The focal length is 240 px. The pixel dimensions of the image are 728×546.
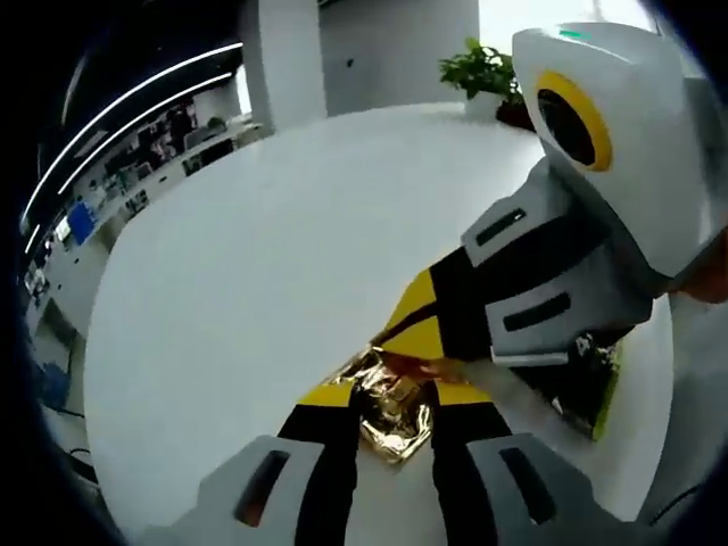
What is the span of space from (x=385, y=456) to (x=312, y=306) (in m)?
0.113

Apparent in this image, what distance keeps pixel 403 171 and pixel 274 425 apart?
0.343 meters

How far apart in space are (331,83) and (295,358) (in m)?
3.480

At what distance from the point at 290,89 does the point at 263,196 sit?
97.03 inches

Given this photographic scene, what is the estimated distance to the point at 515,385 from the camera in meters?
0.117

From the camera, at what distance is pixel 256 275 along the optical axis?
0.640 feet

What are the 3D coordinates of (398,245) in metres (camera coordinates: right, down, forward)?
(0.011, -0.031, 0.211)

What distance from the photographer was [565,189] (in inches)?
2.93

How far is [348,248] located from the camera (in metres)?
0.212

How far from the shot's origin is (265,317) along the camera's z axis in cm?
16.3

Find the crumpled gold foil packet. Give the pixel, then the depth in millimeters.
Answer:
(393,416), 114 millimeters

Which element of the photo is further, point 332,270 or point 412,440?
point 332,270

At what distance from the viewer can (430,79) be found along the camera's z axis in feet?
6.020

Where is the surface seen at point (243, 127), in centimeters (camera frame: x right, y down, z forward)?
(-141.4, -150.8, 171.9)

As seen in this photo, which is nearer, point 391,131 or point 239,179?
point 239,179

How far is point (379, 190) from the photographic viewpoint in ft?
0.946

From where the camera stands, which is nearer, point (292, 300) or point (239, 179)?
point (292, 300)

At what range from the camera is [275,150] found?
0.536 metres

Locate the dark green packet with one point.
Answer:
(585, 381)
